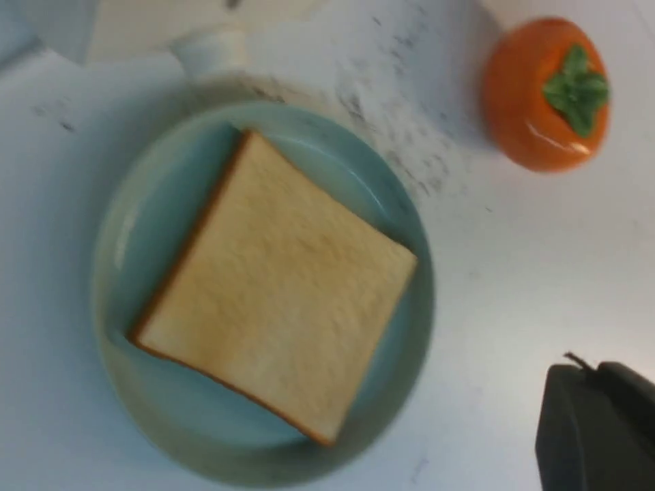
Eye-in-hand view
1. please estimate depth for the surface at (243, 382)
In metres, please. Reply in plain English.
About 0.301 m.
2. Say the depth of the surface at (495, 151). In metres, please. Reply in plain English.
It's 0.433 m away.
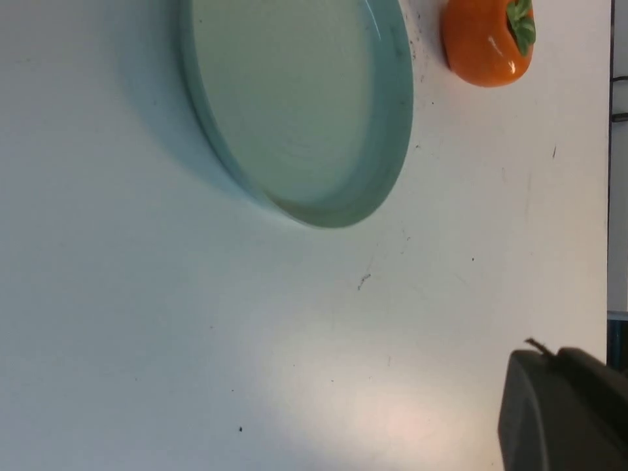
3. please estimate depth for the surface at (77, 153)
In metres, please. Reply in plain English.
About 0.232 m.
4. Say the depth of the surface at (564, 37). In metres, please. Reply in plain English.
It's 0.761 m away.
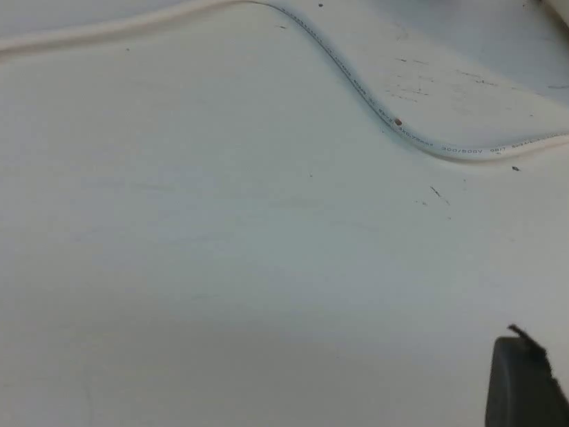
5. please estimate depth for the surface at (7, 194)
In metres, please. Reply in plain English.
About 0.254 m.
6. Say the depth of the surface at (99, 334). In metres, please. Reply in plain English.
It's 0.217 m away.
